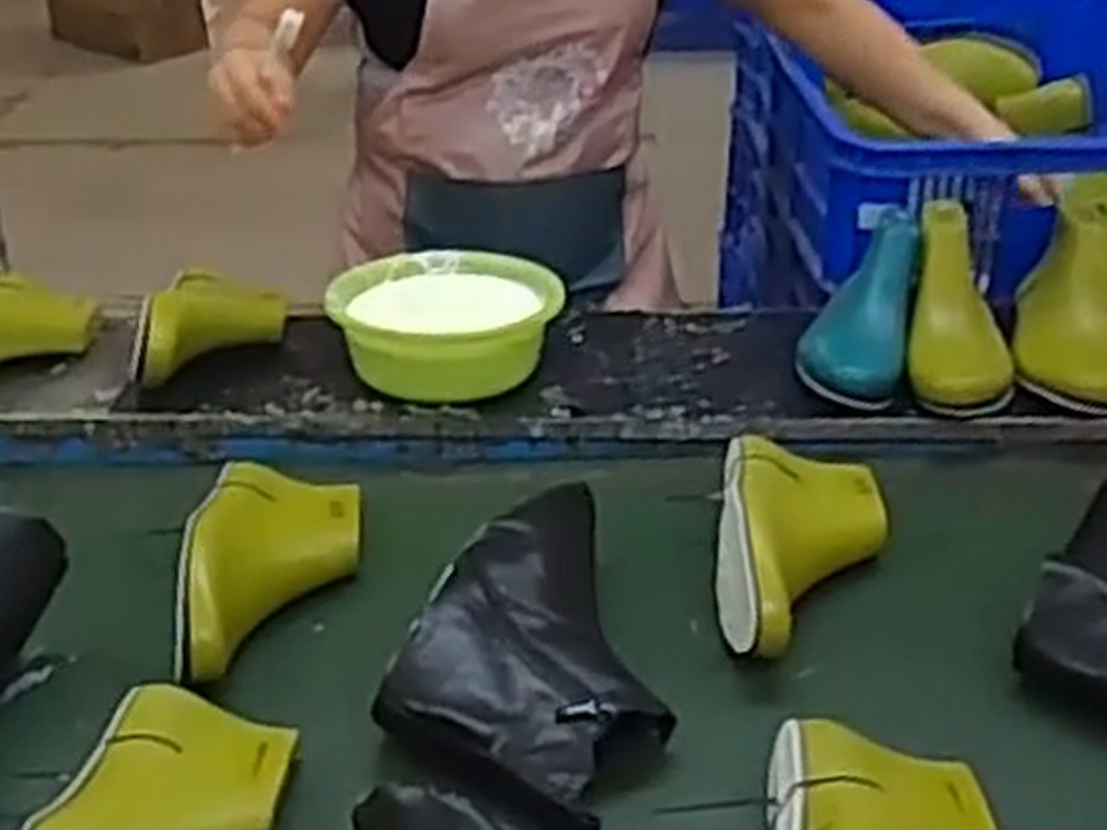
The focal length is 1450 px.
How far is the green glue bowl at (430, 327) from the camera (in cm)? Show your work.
Opposite edges: (323, 304), (565, 304)
True size ~ 20.5 cm
Size in the image = 565 - 323 = 242 px
Depth = focal length * true size / size in the image = 1450 * 20.5 / 242 = 122.8 cm
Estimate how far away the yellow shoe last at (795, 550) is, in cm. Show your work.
Opposite edges: (760, 435), (760, 659)
True size ~ 14.7 cm
Size in the image = 659 - 435 = 224 px
Depth = focal length * true size / size in the image = 1450 * 14.7 / 224 = 95.2 cm
